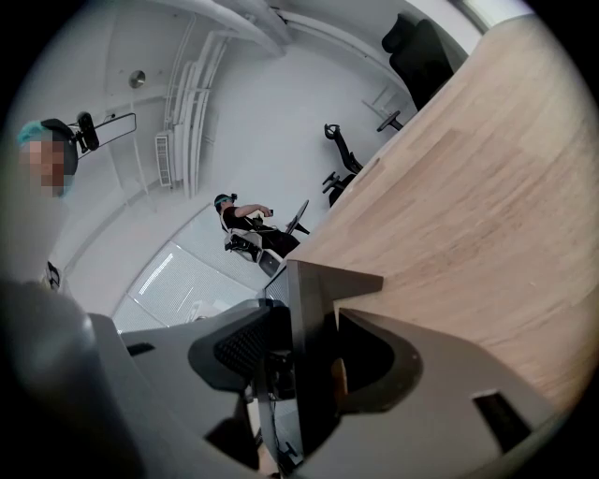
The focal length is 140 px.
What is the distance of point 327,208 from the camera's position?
220.6 centimetres

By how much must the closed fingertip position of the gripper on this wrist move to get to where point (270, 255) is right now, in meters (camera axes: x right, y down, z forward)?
(-0.273, 0.099, 1.154)

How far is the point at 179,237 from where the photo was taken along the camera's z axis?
1.92m

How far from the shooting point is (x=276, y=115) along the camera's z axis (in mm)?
1510

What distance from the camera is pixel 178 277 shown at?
166.1 cm

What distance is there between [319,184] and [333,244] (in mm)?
1877

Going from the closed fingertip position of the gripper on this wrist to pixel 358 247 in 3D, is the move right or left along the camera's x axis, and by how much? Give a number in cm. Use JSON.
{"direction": "right", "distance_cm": 9.9}

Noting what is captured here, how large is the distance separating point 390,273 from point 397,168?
20.3cm

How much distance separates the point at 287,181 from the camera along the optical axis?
208.4 centimetres

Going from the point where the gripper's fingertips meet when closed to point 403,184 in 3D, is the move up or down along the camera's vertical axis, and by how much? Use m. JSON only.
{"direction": "up", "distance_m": 0.137}

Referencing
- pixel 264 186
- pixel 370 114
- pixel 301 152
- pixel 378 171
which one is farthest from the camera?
pixel 264 186

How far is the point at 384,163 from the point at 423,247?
0.26 m

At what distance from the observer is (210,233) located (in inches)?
88.29

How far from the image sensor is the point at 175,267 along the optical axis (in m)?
1.70

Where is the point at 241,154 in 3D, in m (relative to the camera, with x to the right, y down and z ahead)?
(-0.962, -1.355, 1.980)

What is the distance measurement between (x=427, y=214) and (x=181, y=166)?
2.94m

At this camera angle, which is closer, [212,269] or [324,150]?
[324,150]

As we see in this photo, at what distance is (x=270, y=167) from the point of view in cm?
202.1

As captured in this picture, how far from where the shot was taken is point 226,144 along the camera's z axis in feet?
6.26

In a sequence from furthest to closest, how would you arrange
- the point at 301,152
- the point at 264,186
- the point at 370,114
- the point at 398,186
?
the point at 264,186
the point at 301,152
the point at 370,114
the point at 398,186

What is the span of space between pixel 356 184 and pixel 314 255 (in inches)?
9.43

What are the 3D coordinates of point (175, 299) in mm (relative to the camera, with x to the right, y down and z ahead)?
(-1765, 850, 1497)

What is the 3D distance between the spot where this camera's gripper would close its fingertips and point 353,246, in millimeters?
166

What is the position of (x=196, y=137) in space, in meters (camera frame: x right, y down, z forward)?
(-1.615, -1.547, 1.585)

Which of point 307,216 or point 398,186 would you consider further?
point 307,216

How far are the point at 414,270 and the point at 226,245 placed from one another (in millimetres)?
1438

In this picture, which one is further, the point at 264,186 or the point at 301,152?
the point at 264,186
